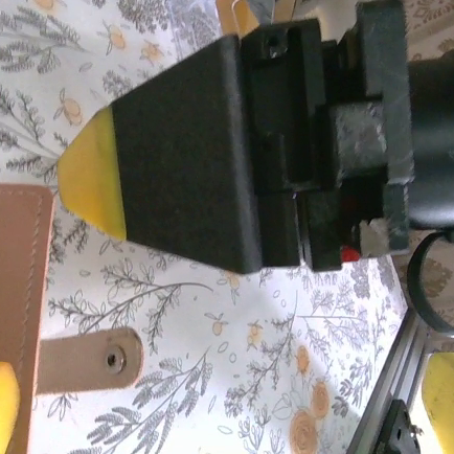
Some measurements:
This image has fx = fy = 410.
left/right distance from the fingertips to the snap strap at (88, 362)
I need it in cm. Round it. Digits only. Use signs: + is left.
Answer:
5
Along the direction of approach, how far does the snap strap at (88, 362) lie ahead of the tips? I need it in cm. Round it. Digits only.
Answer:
4
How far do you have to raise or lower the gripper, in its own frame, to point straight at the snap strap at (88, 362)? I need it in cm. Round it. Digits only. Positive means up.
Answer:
-4
